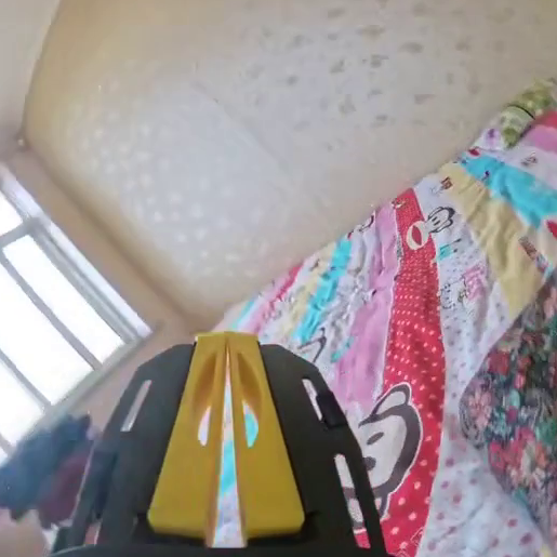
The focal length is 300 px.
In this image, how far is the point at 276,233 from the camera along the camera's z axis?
1795mm

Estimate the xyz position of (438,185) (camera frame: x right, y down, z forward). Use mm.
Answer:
(650, -394, 1153)

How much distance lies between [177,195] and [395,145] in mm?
1298

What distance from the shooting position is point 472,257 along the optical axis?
59.1 cm

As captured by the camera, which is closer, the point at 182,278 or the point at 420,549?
the point at 420,549

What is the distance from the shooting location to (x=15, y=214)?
76.71 inches

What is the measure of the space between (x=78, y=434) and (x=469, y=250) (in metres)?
1.244

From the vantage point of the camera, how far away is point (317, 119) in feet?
4.702

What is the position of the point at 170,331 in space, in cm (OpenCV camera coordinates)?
(-83.8, 39.7, 222.7)

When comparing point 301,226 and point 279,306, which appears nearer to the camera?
point 279,306

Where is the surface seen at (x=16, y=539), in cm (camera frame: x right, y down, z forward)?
(-141.8, 138.0, 81.4)

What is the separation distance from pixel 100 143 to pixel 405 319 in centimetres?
221.3

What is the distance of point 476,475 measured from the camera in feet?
0.773

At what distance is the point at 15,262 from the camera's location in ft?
5.920

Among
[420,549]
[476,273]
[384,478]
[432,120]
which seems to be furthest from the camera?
[432,120]

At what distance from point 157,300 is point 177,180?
974 mm

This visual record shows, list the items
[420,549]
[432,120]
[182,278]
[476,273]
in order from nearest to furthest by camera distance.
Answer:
[420,549]
[476,273]
[432,120]
[182,278]

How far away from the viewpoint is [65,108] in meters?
1.760

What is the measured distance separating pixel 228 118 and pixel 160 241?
100.7 centimetres

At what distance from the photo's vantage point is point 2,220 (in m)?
1.845

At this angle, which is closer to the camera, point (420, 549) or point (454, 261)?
point (420, 549)

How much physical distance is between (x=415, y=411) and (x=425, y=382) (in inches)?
2.10

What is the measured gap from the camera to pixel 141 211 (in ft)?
6.663
